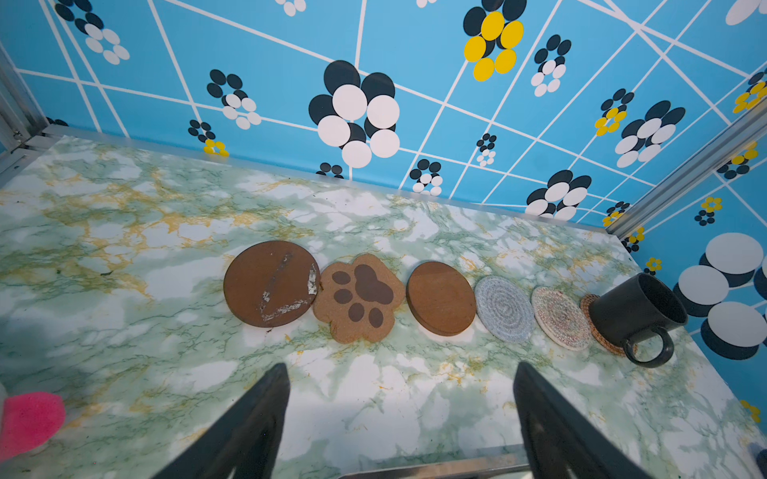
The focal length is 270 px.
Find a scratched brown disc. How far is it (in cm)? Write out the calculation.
Position in the image: (273, 273)
Endpoints: (271, 241), (271, 327)
Size in pixels = 327 - 241 = 86 px
Physical size ~ 11.3 cm
Distance from the camera = focal length * physical size / size in pixels = 270 * 11.3 / 86 = 35.5 cm
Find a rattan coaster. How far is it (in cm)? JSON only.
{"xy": [560, 318], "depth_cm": 45.7}
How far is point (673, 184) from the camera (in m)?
0.634
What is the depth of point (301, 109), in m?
0.444
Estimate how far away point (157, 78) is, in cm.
39.0
